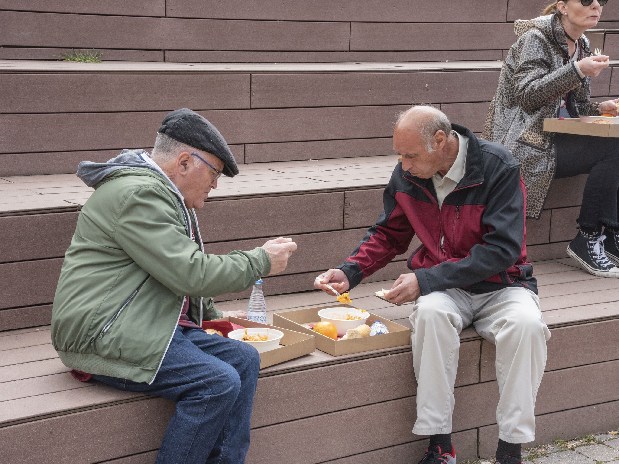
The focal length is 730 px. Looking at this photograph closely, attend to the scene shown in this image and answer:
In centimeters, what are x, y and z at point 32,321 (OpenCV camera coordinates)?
(-105, 34, 277)

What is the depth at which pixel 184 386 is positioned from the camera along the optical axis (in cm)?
210

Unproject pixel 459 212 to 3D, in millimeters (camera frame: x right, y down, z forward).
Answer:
(556, -72, 2693)

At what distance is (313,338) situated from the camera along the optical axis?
8.42 ft

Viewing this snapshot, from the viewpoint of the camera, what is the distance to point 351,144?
440 centimetres

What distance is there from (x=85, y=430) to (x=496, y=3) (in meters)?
4.62

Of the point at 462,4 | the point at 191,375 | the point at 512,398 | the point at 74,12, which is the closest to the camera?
the point at 191,375

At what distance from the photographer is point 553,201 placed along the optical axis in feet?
12.8

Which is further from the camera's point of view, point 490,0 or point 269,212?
point 490,0

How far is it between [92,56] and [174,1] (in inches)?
25.4

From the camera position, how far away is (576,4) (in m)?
3.41

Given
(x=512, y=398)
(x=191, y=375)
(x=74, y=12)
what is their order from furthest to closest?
1. (x=74, y=12)
2. (x=512, y=398)
3. (x=191, y=375)

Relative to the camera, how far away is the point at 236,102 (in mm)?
4056

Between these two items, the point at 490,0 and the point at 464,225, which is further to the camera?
the point at 490,0

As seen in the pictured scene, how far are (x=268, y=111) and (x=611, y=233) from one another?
1.98 metres

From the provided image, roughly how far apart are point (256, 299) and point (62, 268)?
831 mm

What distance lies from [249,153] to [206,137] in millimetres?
1951

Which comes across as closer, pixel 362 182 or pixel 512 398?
pixel 512 398

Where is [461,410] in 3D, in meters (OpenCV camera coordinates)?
(0.59, 0.69, 2.81)

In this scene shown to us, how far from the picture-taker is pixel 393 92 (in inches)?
176

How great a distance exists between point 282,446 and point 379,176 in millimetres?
1634

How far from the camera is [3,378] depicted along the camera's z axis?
230cm

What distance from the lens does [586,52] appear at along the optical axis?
11.9 ft
